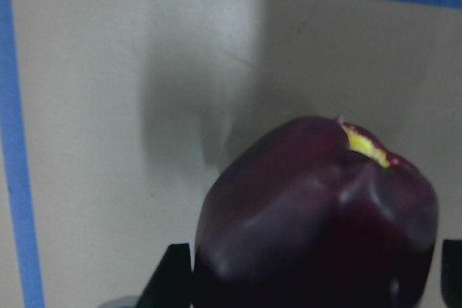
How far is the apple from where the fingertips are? approximately 40 millimeters
